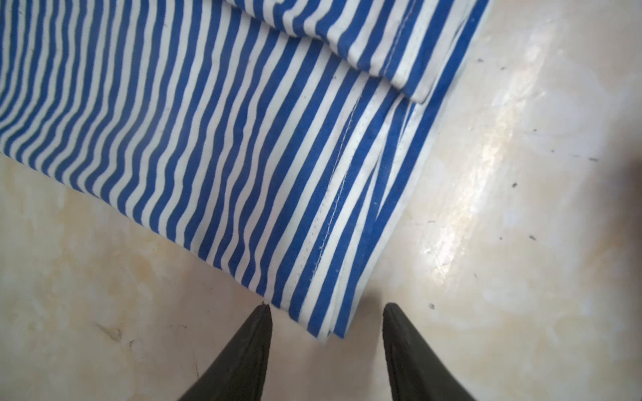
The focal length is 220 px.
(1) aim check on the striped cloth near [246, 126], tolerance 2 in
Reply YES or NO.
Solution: NO.
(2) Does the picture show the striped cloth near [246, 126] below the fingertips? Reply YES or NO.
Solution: NO.
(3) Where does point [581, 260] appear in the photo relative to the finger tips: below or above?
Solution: Above.
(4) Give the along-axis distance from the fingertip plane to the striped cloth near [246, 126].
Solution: Around 0.045 m.
